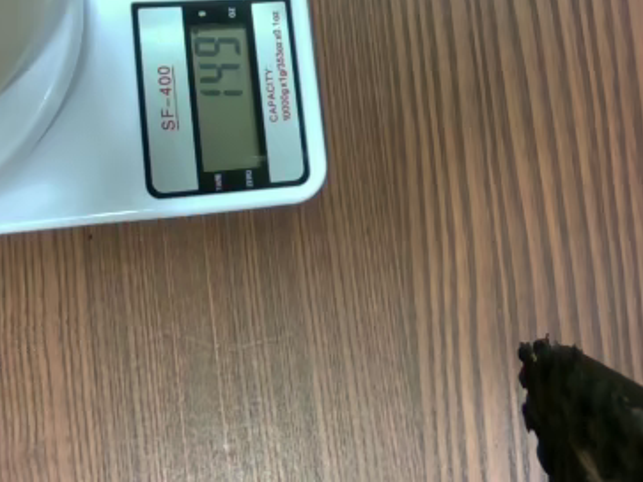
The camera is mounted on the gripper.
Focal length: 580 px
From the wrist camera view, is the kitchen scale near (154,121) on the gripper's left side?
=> yes
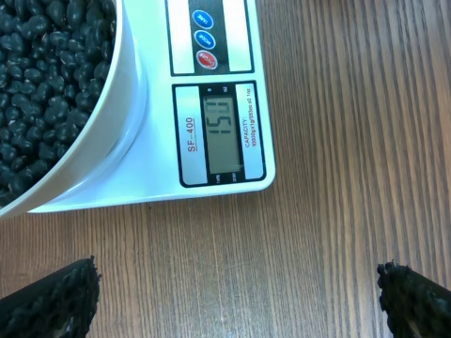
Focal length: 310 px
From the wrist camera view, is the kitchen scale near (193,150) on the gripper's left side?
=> yes
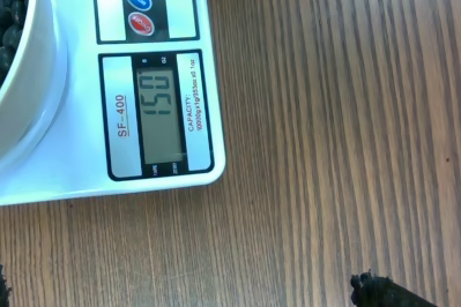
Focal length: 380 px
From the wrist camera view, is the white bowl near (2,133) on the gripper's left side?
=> yes
